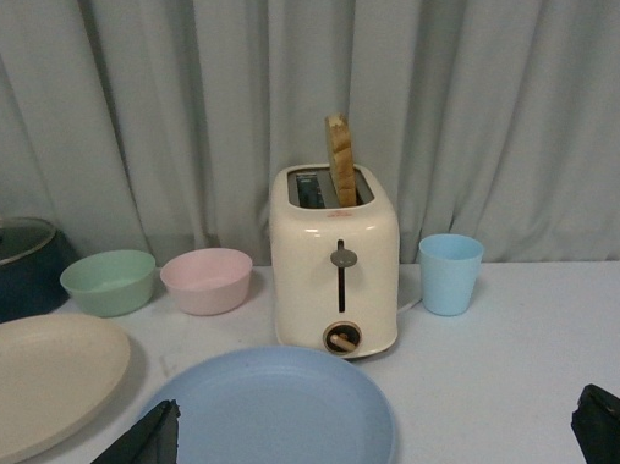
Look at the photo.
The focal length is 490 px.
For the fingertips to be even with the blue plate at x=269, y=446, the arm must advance 0.223 m.
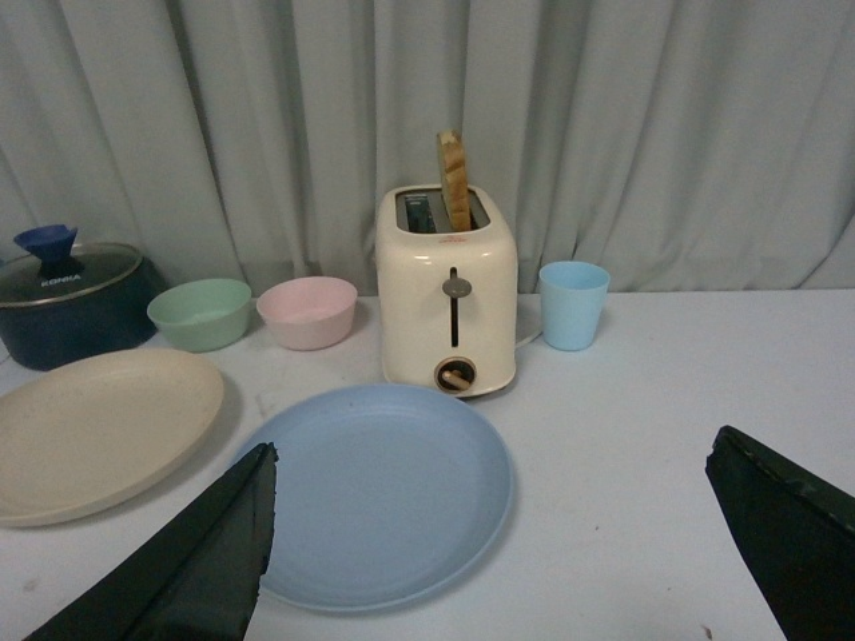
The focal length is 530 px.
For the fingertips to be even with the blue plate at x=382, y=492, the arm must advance 0.224 m.
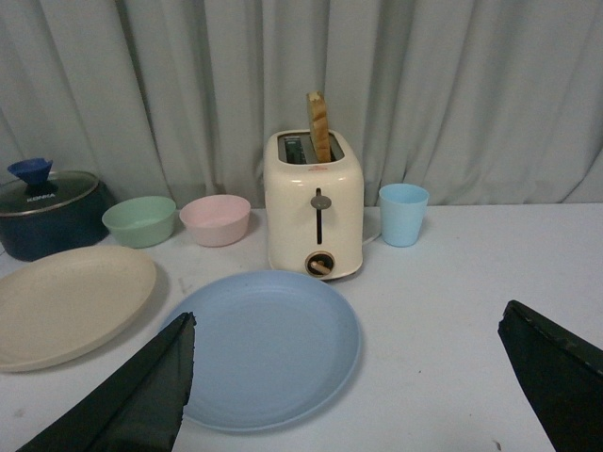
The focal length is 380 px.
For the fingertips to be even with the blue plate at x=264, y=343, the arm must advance 0.230 m.
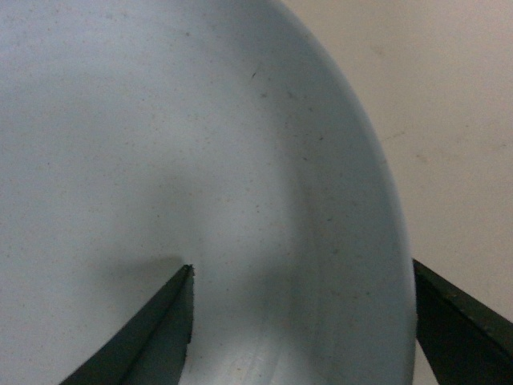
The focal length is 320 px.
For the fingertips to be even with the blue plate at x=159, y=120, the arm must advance 0.034 m.
